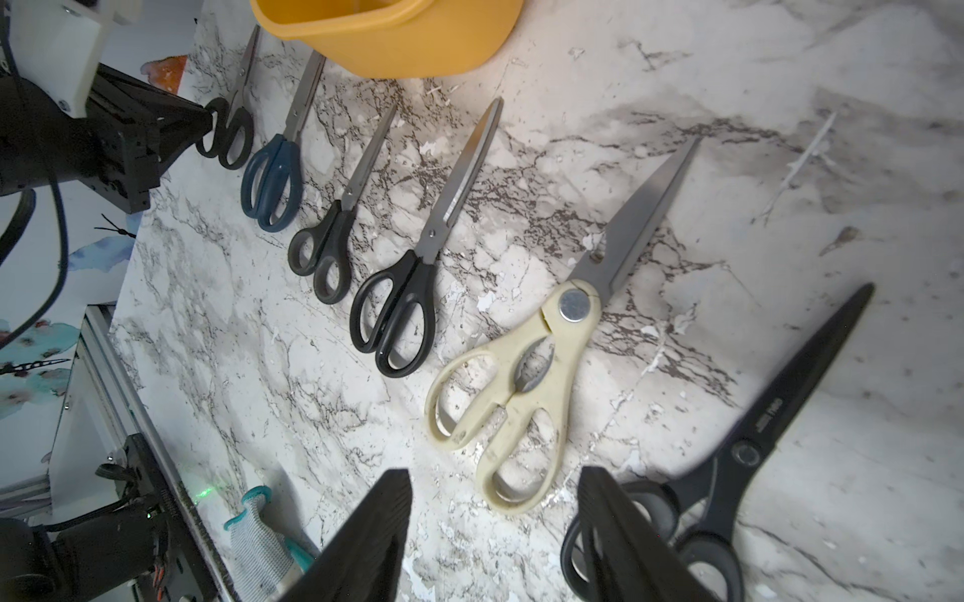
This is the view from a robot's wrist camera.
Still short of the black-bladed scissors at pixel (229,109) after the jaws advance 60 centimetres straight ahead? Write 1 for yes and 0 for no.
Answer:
0
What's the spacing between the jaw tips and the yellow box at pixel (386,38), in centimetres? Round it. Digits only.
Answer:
18
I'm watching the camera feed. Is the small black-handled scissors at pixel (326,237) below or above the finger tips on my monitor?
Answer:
above
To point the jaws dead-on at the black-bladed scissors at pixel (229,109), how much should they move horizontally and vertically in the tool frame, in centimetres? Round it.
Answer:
left: 23 / up: 9
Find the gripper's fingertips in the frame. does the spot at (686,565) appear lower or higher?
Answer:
lower
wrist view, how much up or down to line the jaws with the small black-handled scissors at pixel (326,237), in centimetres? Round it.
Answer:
up: 2
